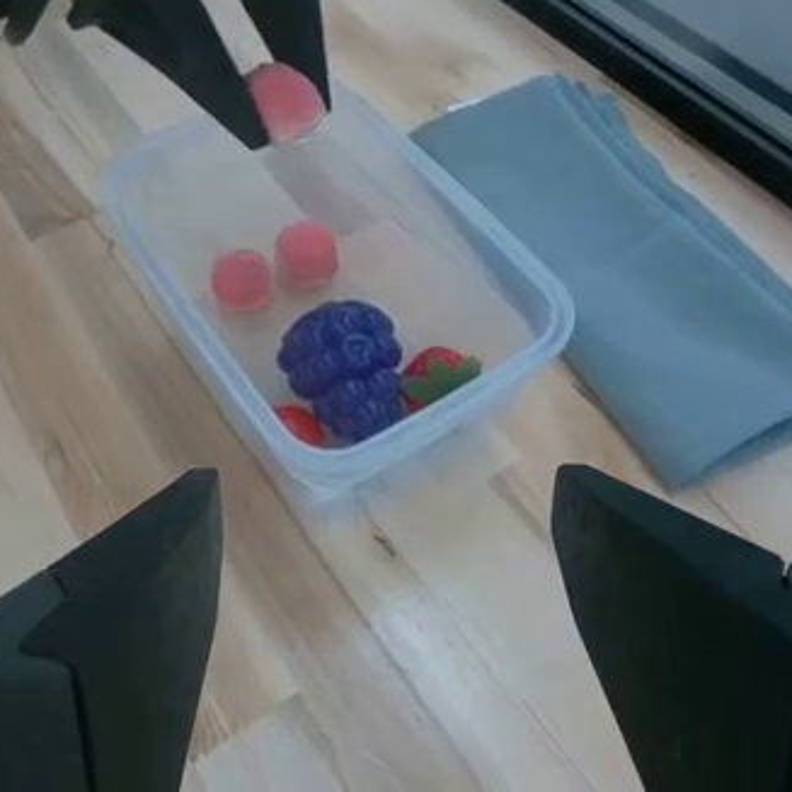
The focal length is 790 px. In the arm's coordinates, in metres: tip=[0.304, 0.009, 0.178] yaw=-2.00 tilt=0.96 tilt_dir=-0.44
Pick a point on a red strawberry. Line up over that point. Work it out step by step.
Red strawberry: at (439, 369)
Spot straight below the gripper: (334, 739)
Gap right in the image ≈ 0.042 m
Gap up in the image ≈ 0.135 m
Image right, in the arm's axes = (cos(yaw), sin(yaw)) = (cos(-2.00), sin(-2.00)) = (-0.416, -0.909)
Image up, in the arm's axes = (-sin(yaw), cos(yaw)) = (0.909, -0.416)
Move = gap right * image right + gap up * image up = 0.042 * (-0.416, -0.909) + 0.135 * (0.909, -0.416) = (0.105, -0.094) m
New position = tip + move = (0.304, 0.009) + (0.105, -0.094) = (0.409, -0.085) m
Distance to move = sqrt(0.105^2 + (-0.094)^2) = 0.141 m
Lined up before moving (within 0.02 m)? 0.141 >= 0.02, so no
